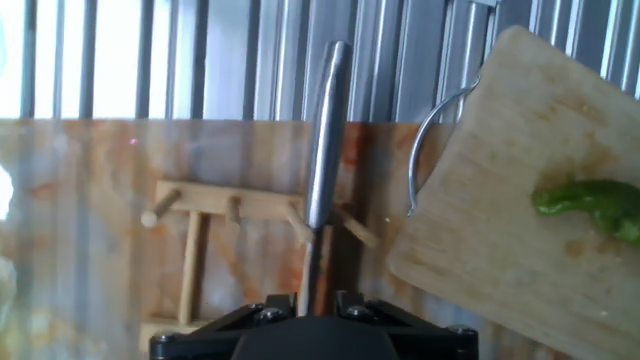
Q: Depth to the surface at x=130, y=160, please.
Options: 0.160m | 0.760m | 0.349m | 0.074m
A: 0.349m
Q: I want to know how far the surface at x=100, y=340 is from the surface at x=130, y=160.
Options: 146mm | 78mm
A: 146mm
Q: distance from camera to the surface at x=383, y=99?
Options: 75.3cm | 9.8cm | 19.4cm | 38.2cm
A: 38.2cm
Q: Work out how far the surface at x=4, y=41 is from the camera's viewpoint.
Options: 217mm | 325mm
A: 325mm
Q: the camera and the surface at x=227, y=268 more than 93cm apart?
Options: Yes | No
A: No
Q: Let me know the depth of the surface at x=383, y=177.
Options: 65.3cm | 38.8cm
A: 38.8cm
